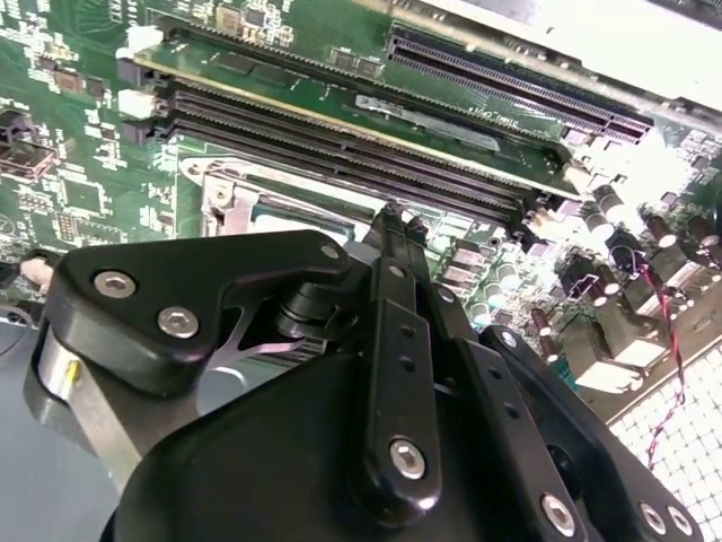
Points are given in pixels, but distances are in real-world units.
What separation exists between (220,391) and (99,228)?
4.03 inches

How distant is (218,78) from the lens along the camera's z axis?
0.395 ft

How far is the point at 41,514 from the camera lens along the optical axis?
0.598ft

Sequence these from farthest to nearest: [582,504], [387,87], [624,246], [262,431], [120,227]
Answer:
[120,227] → [624,246] → [387,87] → [582,504] → [262,431]

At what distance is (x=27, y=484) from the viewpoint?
0.188m

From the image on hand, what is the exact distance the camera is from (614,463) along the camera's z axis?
8.5 cm

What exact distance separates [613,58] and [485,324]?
0.150 meters

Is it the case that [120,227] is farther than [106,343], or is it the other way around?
[120,227]

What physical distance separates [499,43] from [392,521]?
0.248 feet

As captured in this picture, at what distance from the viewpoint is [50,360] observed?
0.074 m

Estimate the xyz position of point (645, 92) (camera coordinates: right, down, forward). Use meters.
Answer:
(0.051, -0.032, 0.079)

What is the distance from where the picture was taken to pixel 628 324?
0.191 metres

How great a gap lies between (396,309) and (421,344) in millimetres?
11

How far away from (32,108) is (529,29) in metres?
0.174

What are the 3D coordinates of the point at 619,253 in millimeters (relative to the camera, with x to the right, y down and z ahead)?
(104, -6, 177)

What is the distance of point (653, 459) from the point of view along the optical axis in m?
0.184

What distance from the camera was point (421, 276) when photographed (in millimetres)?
128

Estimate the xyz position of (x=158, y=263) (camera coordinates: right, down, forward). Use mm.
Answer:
(-36, -1, 80)

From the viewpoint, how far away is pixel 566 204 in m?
0.154

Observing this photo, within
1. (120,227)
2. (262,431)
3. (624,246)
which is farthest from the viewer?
(120,227)

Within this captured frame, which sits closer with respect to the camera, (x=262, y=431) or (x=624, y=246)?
(x=262, y=431)

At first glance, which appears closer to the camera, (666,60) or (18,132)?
(666,60)

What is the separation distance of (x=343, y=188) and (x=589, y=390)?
0.537 ft
